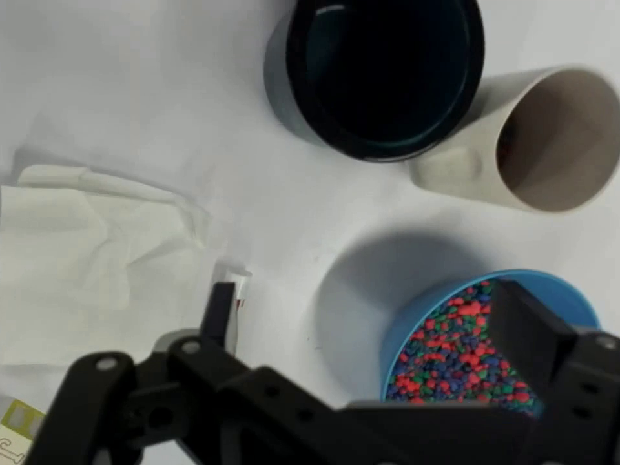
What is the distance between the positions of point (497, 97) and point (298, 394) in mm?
231

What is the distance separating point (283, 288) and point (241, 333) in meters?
0.046

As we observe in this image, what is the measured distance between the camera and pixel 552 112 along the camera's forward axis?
1.032 feet

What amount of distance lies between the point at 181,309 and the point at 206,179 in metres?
0.093

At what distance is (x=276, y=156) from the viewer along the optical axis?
0.324 meters

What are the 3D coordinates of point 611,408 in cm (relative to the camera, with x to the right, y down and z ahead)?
(5.4, 3.2, 9.0)

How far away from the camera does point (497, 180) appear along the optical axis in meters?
0.263

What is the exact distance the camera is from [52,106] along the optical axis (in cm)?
27.7

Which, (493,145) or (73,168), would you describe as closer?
(493,145)

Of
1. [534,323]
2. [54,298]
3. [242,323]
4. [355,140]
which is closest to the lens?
[534,323]

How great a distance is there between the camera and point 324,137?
0.235 meters

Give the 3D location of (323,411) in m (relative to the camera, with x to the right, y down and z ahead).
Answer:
(0.002, 0.033, 0.087)

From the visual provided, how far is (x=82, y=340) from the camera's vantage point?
1.028ft

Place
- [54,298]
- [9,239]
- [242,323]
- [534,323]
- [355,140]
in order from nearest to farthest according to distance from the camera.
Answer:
1. [534,323]
2. [355,140]
3. [9,239]
4. [54,298]
5. [242,323]

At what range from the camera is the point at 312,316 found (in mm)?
362

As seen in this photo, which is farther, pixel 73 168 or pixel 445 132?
pixel 73 168

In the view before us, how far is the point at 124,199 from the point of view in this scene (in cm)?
29.6

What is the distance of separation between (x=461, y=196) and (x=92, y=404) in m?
0.229

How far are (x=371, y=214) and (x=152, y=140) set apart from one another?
0.538 ft

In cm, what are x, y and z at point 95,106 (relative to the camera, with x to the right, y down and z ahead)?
(-13.2, -7.8, 28.3)

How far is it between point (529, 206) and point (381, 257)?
12.4 centimetres

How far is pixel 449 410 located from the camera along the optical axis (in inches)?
3.83

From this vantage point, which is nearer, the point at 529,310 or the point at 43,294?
the point at 529,310
